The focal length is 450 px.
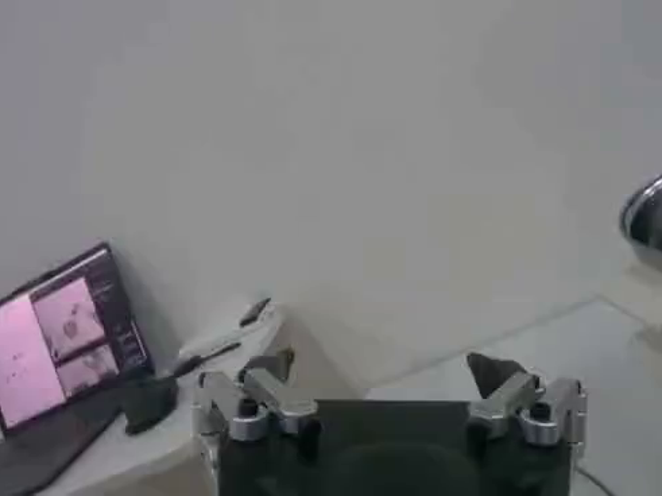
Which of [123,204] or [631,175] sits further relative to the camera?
[123,204]

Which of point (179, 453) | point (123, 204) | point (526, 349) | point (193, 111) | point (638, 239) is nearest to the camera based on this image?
point (638, 239)

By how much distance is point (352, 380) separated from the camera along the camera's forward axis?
81.6 centimetres

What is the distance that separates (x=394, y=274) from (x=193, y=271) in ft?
1.19

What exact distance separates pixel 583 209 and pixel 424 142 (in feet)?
0.86

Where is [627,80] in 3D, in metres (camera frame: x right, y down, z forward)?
(0.410, -0.232, 0.585)

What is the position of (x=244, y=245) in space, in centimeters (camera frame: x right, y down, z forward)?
(-14.9, -0.4, 78.7)

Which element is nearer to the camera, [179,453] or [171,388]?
[179,453]

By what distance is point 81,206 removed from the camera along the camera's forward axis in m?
0.83

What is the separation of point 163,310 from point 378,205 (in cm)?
45.7

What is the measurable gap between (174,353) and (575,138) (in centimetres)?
79.6

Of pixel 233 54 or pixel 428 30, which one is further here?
pixel 233 54

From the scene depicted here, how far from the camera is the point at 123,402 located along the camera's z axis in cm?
62.4

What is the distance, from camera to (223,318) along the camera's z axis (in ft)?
2.70

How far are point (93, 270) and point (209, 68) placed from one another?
42.0 cm

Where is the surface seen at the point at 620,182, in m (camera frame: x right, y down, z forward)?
(0.428, -0.097, 0.626)

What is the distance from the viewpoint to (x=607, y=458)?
0.43m

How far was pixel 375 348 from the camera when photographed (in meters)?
0.79

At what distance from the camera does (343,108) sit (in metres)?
0.69

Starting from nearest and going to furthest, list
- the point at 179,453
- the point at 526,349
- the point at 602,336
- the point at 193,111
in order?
the point at 179,453, the point at 602,336, the point at 526,349, the point at 193,111

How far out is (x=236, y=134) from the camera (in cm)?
73.6

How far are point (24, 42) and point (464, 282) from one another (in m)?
0.84

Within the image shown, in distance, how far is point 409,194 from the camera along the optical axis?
70.0 centimetres
